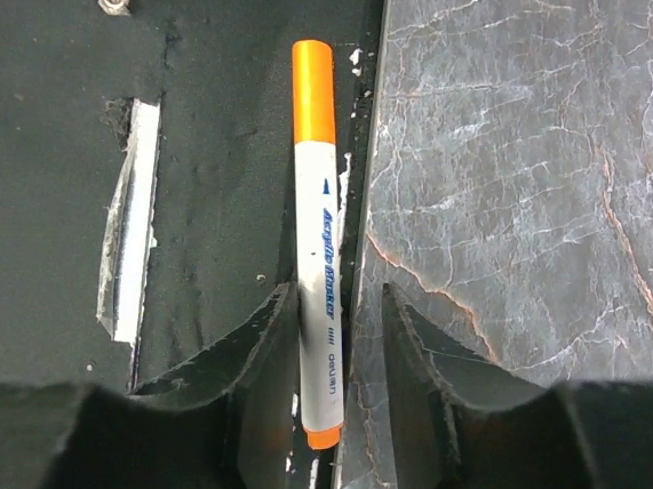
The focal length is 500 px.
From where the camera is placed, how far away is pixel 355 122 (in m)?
0.158

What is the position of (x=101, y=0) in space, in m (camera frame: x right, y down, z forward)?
(-0.065, -0.071, 0.145)

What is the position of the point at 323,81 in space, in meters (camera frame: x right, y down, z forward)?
(-0.001, -0.049, 0.149)

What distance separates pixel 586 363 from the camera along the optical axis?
0.548 ft

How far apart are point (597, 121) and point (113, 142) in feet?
0.517

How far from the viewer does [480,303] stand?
0.163 metres

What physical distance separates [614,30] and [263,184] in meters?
0.131

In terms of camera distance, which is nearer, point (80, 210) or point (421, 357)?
point (421, 357)

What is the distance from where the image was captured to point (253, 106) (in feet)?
0.505

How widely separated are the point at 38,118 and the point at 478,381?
14.2cm

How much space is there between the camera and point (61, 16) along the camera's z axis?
0.480ft

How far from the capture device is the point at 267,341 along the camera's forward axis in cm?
9.8

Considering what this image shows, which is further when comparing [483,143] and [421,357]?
[483,143]

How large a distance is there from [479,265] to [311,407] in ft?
0.233

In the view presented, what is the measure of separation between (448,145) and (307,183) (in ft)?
0.164

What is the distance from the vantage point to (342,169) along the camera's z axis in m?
0.158

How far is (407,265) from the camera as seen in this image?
161mm

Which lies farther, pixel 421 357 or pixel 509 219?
pixel 509 219

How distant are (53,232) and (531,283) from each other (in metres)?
0.152

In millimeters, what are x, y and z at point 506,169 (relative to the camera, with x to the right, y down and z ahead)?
(60, -25, 163)

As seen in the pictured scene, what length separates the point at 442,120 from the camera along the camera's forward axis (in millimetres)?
160
